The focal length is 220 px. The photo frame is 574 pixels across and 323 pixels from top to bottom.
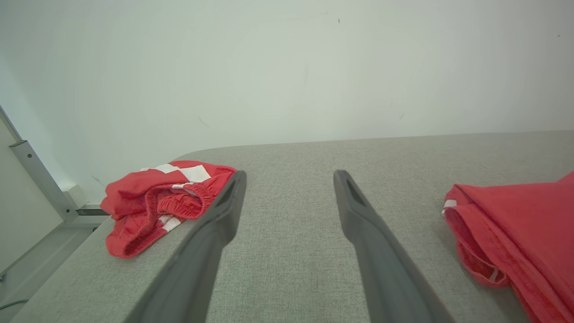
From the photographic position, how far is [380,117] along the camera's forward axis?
62.6 centimetres

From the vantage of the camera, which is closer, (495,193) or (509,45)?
(495,193)

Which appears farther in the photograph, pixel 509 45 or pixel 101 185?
pixel 101 185

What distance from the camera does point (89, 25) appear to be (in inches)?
21.58

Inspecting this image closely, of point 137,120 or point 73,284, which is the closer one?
point 73,284

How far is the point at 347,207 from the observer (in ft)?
0.308

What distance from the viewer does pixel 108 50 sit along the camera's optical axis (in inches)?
22.67

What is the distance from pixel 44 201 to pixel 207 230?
1003 mm

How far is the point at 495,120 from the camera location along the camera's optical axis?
1.997ft

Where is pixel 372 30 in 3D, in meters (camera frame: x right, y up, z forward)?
(0.211, 0.347, 0.526)

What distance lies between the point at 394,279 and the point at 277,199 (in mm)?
248

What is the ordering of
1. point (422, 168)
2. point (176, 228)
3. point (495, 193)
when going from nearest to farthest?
point (495, 193) → point (176, 228) → point (422, 168)

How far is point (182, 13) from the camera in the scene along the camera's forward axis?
0.530 meters

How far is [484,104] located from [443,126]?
4.76 inches

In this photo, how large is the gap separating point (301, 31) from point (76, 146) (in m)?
0.826

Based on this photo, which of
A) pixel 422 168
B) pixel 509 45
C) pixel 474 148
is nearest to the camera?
pixel 422 168

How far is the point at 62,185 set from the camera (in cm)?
77.8

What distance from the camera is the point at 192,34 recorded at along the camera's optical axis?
21.69 inches

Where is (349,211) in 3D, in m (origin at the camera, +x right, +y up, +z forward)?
(0.026, -0.017, 0.092)

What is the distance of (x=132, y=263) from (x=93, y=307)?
0.053 meters

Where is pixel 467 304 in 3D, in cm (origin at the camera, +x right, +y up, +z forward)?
(15.5, -11.5, 17.9)

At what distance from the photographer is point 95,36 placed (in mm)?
561

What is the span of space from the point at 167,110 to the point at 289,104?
14.41 inches
